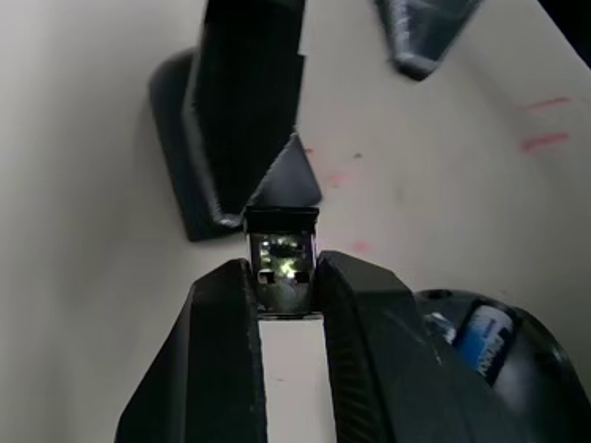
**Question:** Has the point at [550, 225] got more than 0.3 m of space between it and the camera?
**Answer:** nope

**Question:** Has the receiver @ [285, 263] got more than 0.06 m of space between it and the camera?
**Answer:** yep

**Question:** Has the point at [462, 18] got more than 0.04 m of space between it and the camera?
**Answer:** yep

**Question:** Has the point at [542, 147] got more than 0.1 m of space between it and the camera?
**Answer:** yep

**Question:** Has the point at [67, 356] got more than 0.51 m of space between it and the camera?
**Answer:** nope

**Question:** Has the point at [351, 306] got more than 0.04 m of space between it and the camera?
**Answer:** yep

